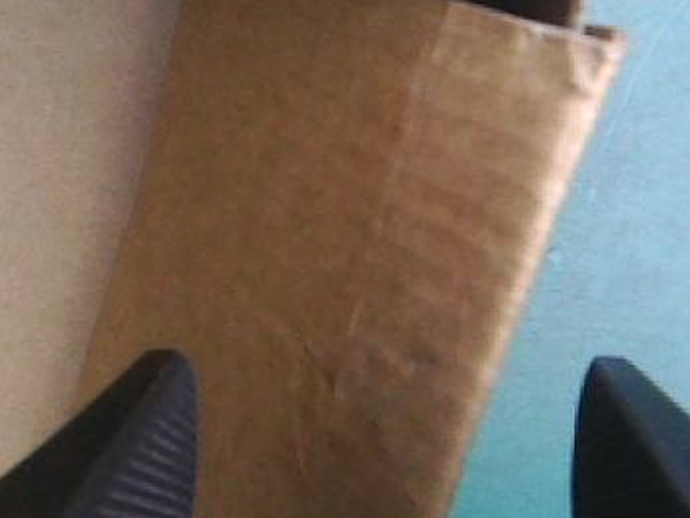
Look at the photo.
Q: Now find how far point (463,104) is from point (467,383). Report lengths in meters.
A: 0.031 meters
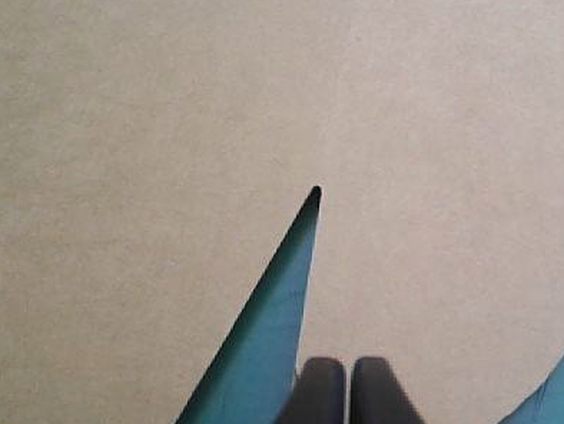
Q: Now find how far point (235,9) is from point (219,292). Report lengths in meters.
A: 0.117 meters
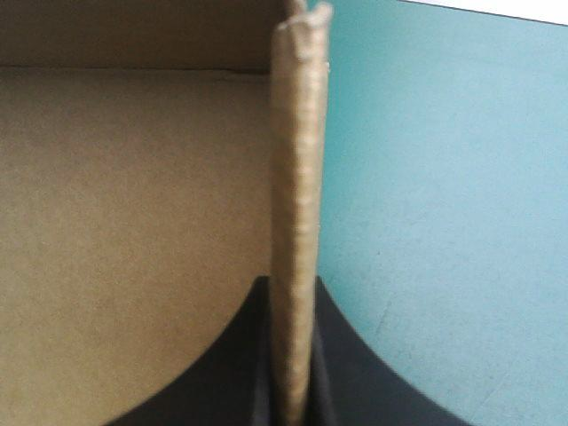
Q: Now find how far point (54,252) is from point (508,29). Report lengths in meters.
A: 0.406 meters
